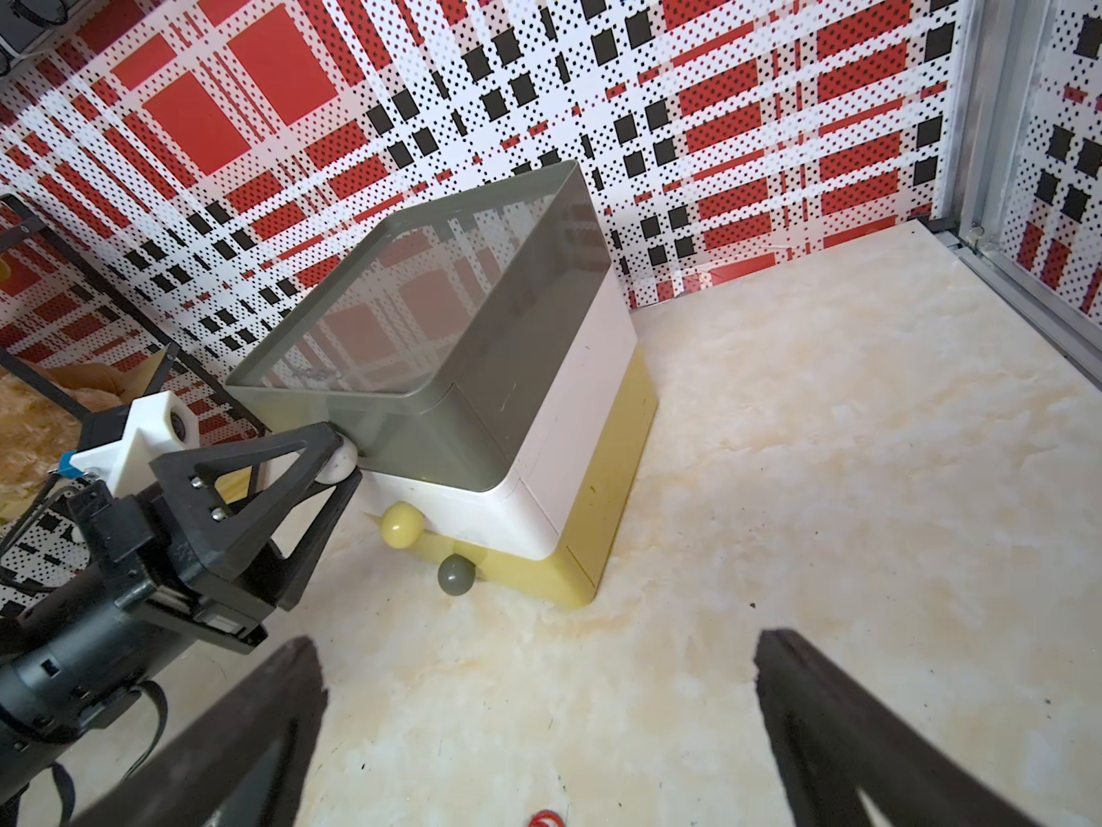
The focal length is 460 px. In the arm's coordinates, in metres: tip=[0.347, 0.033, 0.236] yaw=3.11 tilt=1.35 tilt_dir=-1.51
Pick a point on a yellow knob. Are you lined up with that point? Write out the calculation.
Yellow knob: at (401, 521)
Where the gripper would land if lowered straight down: below the image
Gap right in the image ~ -0.143 m
Gap up in the image ~ 0.149 m
Image right, in the arm's axes = (cos(yaw), sin(yaw)) = (cos(3.11), sin(3.11)) = (-1.000, 0.032)
Image up, in the arm's axes = (-sin(yaw), cos(yaw)) = (-0.032, -1.000)
Move = gap right * image right + gap up * image up = -0.143 * (-1.000, 0.032) + 0.149 * (-0.032, -1.000) = (0.138, -0.154) m
New position = tip + move = (0.347, 0.033) + (0.138, -0.154) = (0.485, -0.121) m
Distance to move = sqrt(0.138**2 + (-0.154)**2) = 0.207 m
Lined up (within 0.02 m)? 0.207 >= 0.02, so no
